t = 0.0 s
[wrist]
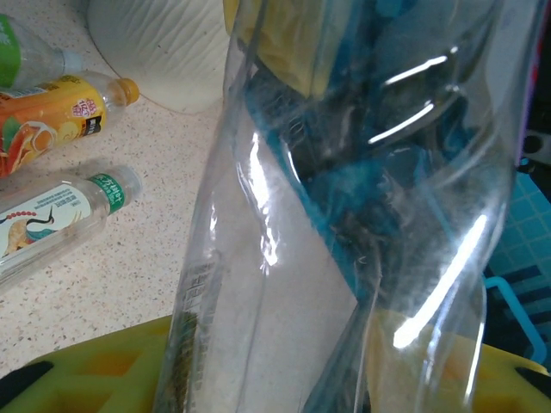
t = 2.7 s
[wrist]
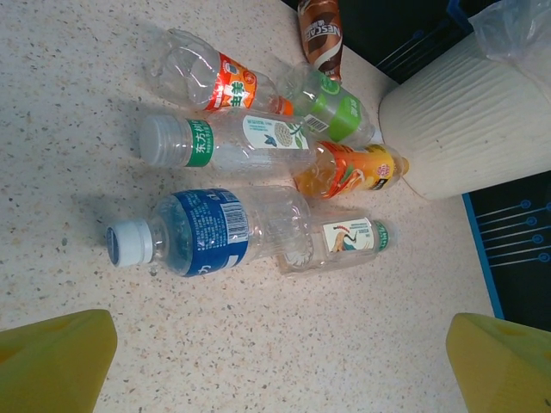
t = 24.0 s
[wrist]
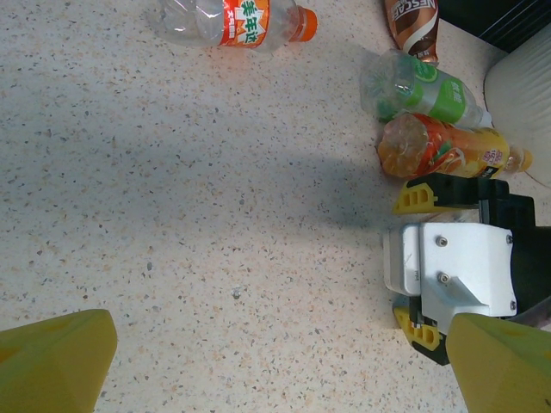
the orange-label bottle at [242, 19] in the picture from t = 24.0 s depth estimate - 10.6 inches.
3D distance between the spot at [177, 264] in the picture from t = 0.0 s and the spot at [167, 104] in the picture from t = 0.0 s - 9.6 inches.
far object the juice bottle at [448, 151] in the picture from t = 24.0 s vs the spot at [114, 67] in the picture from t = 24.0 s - The juice bottle at [448, 151] in the picture from t = 24.0 s.
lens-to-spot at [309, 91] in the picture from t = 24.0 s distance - 13.4 inches.
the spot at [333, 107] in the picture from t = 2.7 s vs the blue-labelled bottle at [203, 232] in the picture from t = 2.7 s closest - The blue-labelled bottle at [203, 232] in the picture from t = 2.7 s.
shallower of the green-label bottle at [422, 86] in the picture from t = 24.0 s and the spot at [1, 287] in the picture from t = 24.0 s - The spot at [1, 287] in the picture from t = 24.0 s.
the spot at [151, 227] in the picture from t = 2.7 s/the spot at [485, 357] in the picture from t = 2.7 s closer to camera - The spot at [485, 357] in the picture from t = 2.7 s.
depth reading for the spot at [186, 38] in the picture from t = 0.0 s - 15.9 inches.
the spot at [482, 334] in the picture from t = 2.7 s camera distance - 3.1 inches.
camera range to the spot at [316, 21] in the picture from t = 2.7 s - 18.0 inches.
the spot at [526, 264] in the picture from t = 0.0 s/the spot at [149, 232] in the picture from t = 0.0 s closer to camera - The spot at [149, 232] in the picture from t = 0.0 s.
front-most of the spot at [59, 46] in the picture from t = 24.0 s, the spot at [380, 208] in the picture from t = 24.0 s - The spot at [59, 46] in the picture from t = 24.0 s.
